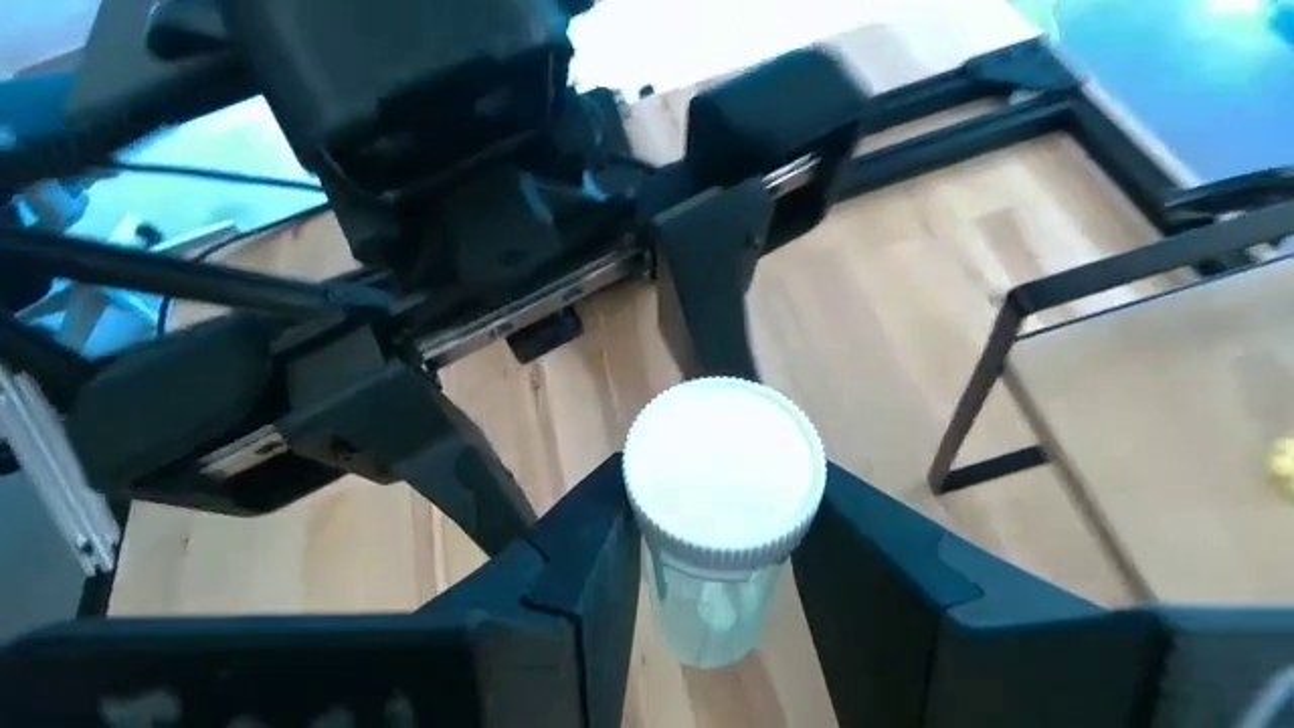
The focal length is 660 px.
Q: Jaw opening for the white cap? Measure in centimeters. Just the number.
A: 2.6
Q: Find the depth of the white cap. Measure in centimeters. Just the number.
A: 8.6
